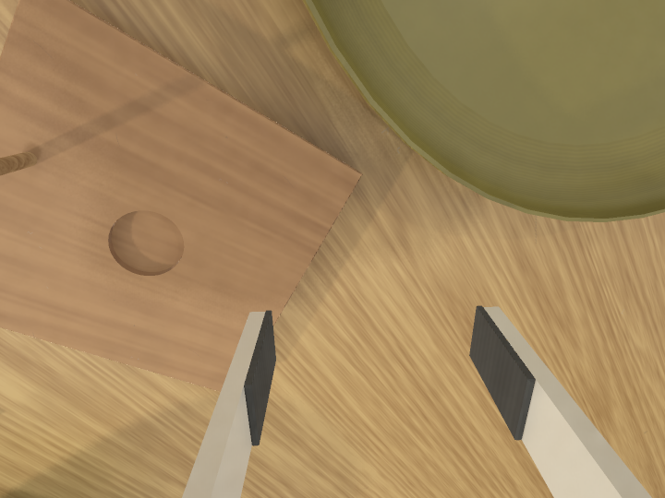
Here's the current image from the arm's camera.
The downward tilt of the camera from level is 66 degrees.
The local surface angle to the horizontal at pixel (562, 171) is 25 degrees.
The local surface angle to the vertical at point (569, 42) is 90 degrees.
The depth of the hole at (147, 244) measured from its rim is 0.3 cm.
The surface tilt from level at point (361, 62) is 36 degrees.
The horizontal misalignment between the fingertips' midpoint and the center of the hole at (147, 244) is 6.4 cm.
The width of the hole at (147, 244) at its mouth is 2.3 cm.
